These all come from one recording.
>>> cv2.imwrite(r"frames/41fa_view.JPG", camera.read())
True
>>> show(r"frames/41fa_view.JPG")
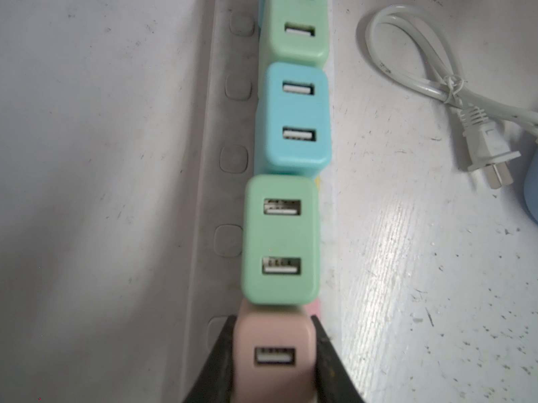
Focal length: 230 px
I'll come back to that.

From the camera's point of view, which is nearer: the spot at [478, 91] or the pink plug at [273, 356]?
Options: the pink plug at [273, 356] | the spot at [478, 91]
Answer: the pink plug at [273, 356]
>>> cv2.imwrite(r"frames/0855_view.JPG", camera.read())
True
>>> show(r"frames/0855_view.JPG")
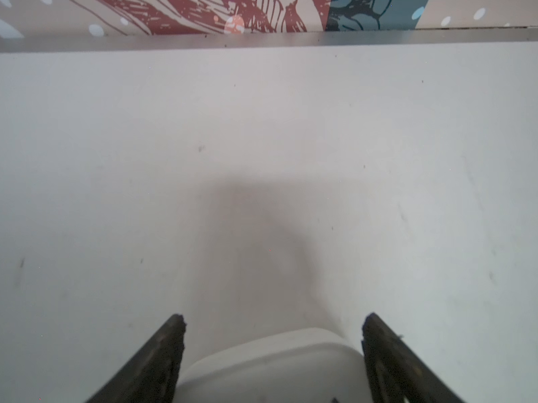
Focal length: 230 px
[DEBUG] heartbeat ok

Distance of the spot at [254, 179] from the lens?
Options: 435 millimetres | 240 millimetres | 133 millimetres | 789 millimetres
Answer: 133 millimetres
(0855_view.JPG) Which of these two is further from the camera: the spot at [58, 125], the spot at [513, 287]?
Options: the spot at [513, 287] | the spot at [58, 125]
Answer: the spot at [58, 125]
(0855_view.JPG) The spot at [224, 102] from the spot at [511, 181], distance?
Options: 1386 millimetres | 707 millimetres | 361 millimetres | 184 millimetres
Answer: 184 millimetres
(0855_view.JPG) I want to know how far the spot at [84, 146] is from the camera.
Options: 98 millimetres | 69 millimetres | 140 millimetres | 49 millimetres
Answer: 140 millimetres
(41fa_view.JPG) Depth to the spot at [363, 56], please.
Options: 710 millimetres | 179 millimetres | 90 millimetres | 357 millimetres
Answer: 179 millimetres
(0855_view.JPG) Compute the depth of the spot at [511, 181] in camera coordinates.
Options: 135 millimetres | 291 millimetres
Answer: 135 millimetres
